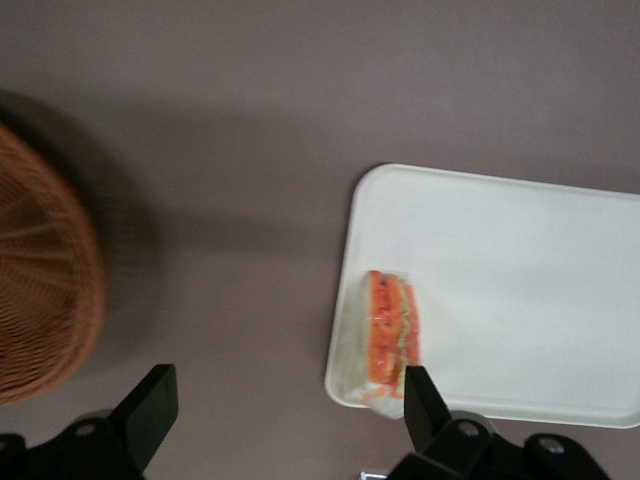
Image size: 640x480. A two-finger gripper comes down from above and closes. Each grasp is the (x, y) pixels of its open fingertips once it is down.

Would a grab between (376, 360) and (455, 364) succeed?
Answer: No

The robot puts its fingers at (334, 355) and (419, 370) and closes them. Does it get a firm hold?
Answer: Yes

